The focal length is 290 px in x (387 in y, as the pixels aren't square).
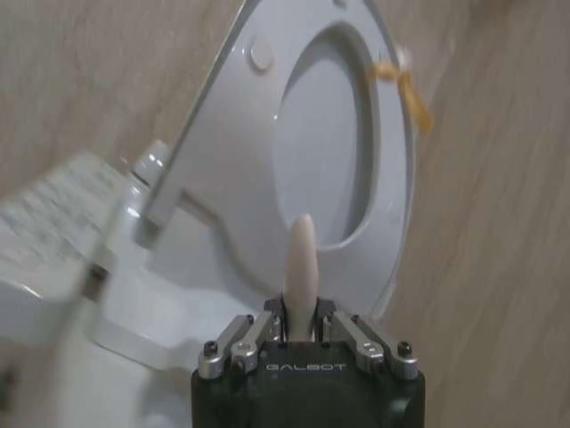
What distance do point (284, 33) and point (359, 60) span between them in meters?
0.198

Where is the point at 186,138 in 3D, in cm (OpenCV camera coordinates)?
(-11.6, -6.9, 33.7)

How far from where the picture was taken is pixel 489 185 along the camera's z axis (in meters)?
0.744

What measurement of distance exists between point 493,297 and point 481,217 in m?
0.166

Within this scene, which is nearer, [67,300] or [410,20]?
[67,300]

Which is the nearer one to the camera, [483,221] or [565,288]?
[565,288]

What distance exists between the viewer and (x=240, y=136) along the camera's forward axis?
36.0 centimetres

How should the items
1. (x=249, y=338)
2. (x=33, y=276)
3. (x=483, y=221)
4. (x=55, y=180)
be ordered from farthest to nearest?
(x=483, y=221) → (x=55, y=180) → (x=33, y=276) → (x=249, y=338)

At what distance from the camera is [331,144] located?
1.712 ft

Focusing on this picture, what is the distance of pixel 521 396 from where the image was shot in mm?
542

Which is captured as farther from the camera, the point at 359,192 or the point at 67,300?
the point at 359,192

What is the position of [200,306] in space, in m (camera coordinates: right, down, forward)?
(-0.107, 0.084, 0.362)

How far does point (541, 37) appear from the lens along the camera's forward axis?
79.6 centimetres

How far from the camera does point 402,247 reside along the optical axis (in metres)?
0.510

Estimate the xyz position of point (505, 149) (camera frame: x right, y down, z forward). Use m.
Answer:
(0.579, -0.134, 0.750)

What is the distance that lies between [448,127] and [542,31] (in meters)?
0.290

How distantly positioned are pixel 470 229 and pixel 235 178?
0.662 m

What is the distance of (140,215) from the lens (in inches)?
14.91

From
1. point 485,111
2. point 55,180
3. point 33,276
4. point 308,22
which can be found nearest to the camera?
point 33,276

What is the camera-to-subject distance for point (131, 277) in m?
0.341

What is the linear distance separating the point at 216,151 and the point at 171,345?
0.574 ft

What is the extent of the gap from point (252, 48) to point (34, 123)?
436 mm

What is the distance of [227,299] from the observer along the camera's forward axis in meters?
0.394
